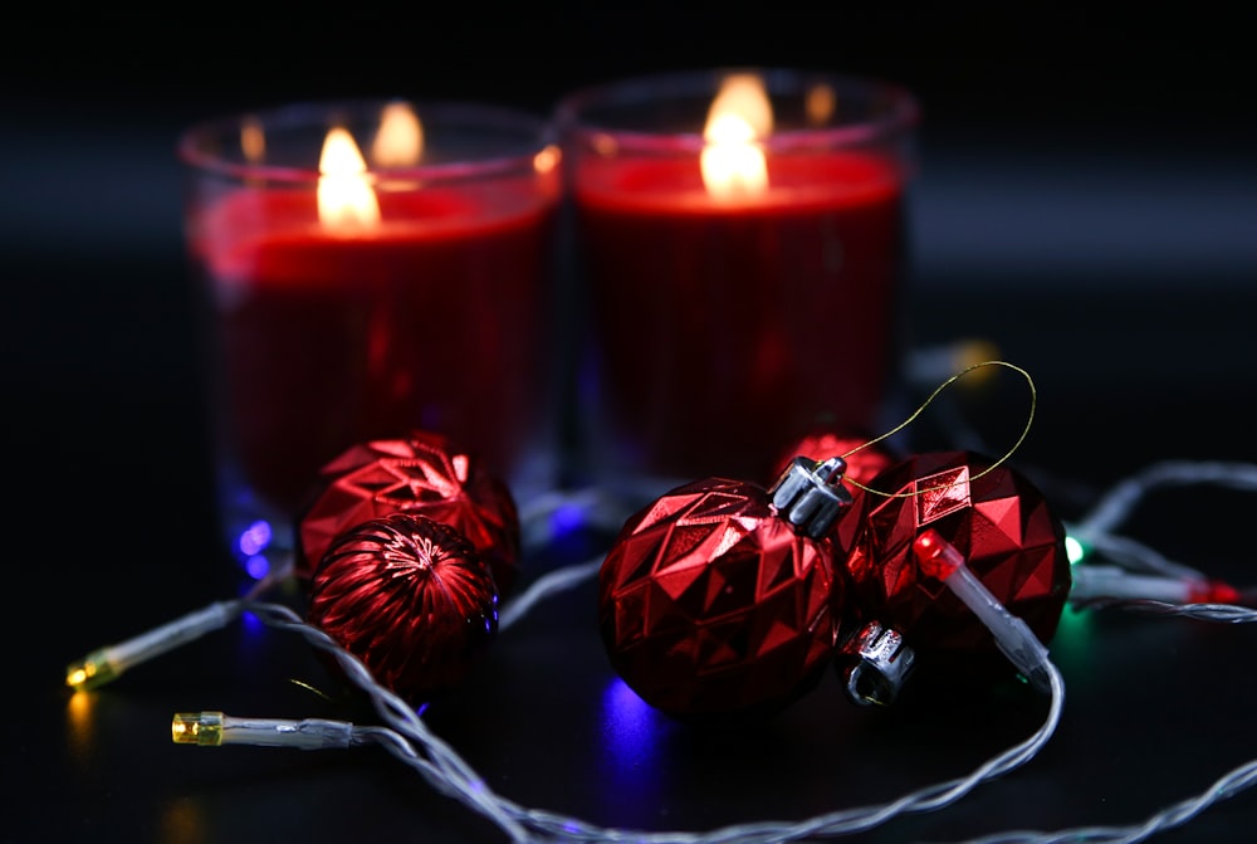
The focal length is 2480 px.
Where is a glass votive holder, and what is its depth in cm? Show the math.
Position in the image: (370, 293)
Endpoints: (249, 569), (456, 105)
Apparent size = √((456 - 249)² + (569 - 105)²) = 508 px
Actual size ≈ 10.0 cm
Depth = focal length · actual size / apparent size = 2480 · 10.0 / 508 = 48.8 cm
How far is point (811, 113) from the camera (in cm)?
54.6
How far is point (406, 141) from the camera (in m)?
0.53
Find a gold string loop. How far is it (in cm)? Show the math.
Position in the image: (925, 404)
Endpoints: (847, 482), (1033, 381)
Apparent size = √((1033 - 847)² + (482 - 381)²) = 212 px
Actual size ≈ 3.5 cm
Depth = focal length · actual size / apparent size = 2480 · 3.5 / 212 = 40.9 cm
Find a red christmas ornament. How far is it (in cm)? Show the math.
Position in the image: (727, 593)
Endpoints: (636, 691), (840, 462)
Apparent size = √((840 - 636)² + (691 - 462)²) = 307 px
Actual size ≈ 4.9 cm
Depth = focal length · actual size / apparent size = 2480 · 4.9 / 307 = 39.6 cm
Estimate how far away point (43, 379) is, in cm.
60.3
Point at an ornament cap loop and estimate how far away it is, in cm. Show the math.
Position in the image: (811, 494)
Endpoints: (793, 526), (835, 457)
Apparent size = √((835 - 793)² + (526 - 457)²) = 81 px
Actual size ≈ 1.3 cm
Depth = focal length · actual size / apparent size = 2480 · 1.3 / 81 = 39.8 cm
